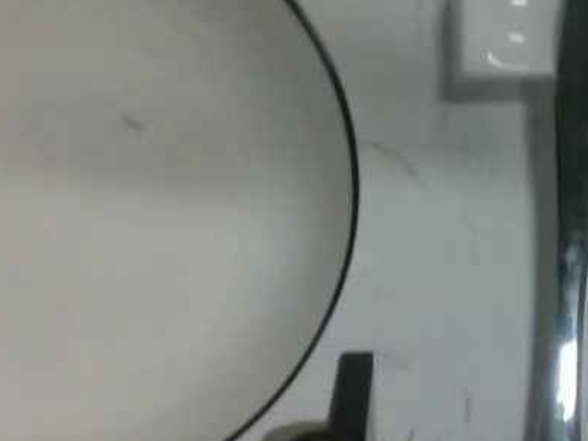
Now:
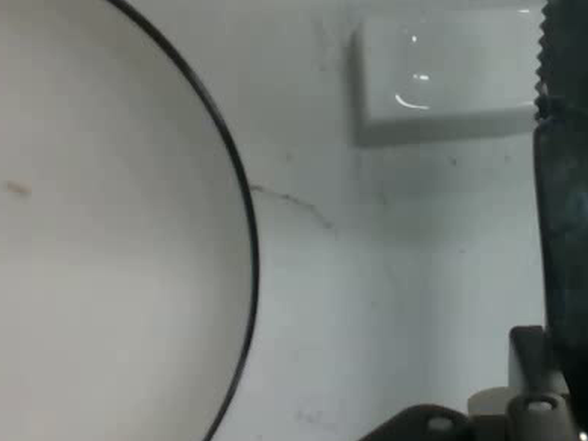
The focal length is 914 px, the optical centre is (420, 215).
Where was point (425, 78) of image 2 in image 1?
[517, 39]
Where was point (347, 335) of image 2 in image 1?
[428, 278]
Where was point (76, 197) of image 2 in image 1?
[186, 136]
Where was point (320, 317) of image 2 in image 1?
[404, 260]
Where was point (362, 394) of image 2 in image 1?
[439, 334]
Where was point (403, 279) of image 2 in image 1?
[483, 229]
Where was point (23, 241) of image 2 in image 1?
[135, 174]
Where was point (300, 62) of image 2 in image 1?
[398, 21]
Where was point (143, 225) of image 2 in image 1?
[246, 164]
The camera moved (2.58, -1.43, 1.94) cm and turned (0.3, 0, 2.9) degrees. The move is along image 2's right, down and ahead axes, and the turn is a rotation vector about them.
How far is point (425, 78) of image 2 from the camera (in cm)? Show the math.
Same point in image 1: (517, 39)
Lens distortion: small
Without the rotation = (517, 39) rotated by (-0.3, 0, -2.9) degrees = (508, 39)
Shift in x = 508 - 425 = 83 px
Pixels from centre = 508 - 420 = 88 px
Depth = (focal length · move right - pixels from centre · move ahead) / shift = (914 · 2.58 - 88 · 1.94) / 83 = (2358.12 - 170.72) / 83 = 2187.4 / 83 = 26.4 cm
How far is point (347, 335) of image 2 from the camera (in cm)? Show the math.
Same point in image 1: (428, 278)
Lens distortion: small
Without the rotation = (428, 278) rotated by (-0.3, 0, -2.9) degrees = (431, 282)
Shift in x = 431 - 347 = 84 px
Pixels from centre = 431 - 420 = 11 px
Depth = (focal length · move right - pixels from centre · move ahead) / shift = (914 · 2.58 - 11 · 1.94) / 84 = (2358.12 - 21.34) / 84 = 2336.78 / 84 = 27.8 cm
